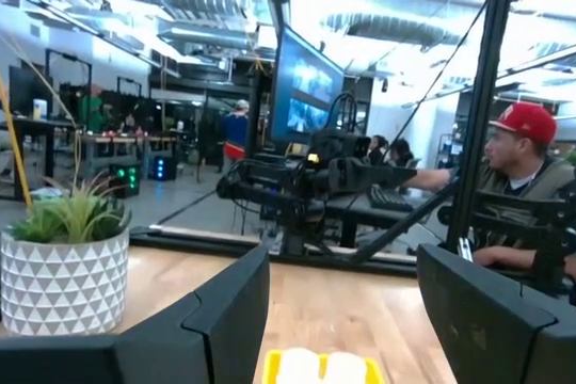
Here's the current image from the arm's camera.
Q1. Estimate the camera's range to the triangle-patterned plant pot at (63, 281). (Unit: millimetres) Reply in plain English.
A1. Roughly 382 mm.

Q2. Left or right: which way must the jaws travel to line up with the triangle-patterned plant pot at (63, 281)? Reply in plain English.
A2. Looks like left.

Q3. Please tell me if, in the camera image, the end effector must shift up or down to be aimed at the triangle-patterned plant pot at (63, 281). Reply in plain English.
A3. I'd say down.

